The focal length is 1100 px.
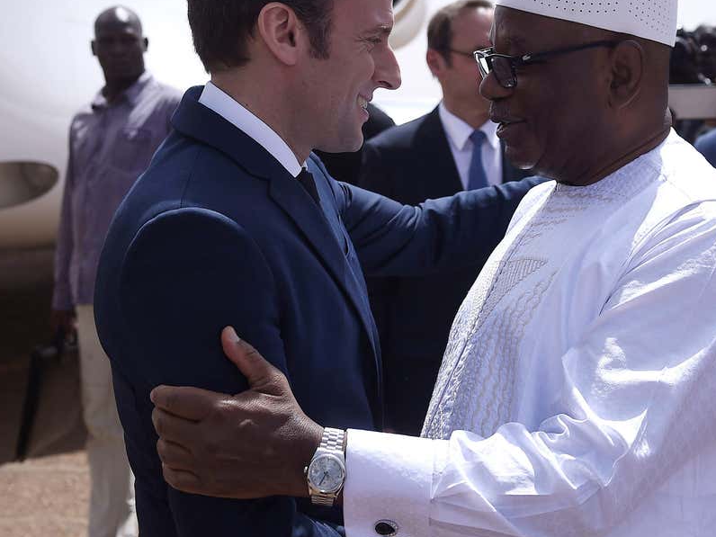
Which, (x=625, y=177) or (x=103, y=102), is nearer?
(x=625, y=177)

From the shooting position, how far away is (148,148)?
14.3ft

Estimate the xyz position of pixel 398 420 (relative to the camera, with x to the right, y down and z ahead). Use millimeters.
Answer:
(127, 465, 3395)

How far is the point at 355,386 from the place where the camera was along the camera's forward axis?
5.31 feet

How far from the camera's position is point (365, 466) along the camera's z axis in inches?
54.8

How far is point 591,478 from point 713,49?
5011 mm

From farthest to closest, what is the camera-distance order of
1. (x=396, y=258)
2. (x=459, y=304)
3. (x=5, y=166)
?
(x=5, y=166), (x=459, y=304), (x=396, y=258)

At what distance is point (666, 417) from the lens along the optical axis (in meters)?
1.33

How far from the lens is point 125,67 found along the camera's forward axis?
4647 mm

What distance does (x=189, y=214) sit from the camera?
1.43 meters

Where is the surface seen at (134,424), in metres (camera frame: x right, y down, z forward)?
(-0.31, 0.22, 1.58)

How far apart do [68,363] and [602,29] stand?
319cm

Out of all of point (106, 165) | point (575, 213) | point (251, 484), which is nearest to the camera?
point (251, 484)

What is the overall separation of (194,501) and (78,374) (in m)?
3.06

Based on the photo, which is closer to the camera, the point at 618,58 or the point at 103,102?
the point at 618,58

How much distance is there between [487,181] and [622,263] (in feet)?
7.43

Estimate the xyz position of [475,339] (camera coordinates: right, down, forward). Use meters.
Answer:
(0.18, 0.11, 1.64)

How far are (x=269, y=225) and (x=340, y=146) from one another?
10.6 inches

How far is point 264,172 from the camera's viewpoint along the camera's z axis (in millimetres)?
1626

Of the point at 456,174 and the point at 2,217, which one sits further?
the point at 2,217

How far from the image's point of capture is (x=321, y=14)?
64.1 inches

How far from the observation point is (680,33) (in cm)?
469

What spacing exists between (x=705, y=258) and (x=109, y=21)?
147 inches
